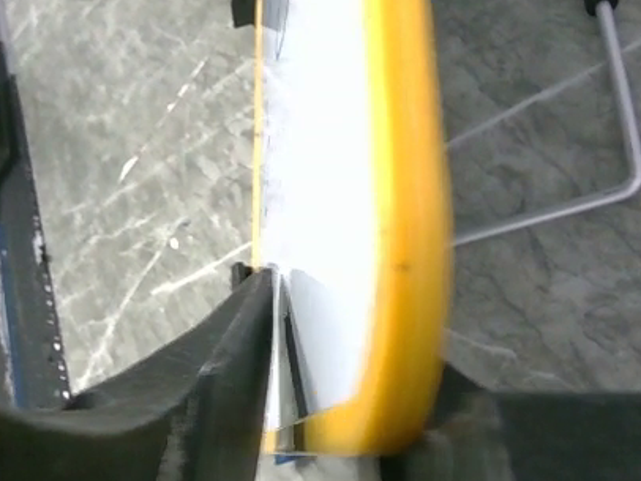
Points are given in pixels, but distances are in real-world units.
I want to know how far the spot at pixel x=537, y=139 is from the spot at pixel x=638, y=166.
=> Roughly 1.5 in.
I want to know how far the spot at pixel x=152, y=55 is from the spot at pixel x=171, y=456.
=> Roughly 15.7 in.
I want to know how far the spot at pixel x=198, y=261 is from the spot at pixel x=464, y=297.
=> Roughly 6.5 in.
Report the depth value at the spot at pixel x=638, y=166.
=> Roughly 7.4 in.
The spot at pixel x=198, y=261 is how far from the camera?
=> Roughly 13.4 in.
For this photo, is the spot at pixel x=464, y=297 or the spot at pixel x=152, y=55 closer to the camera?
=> The spot at pixel x=464, y=297.
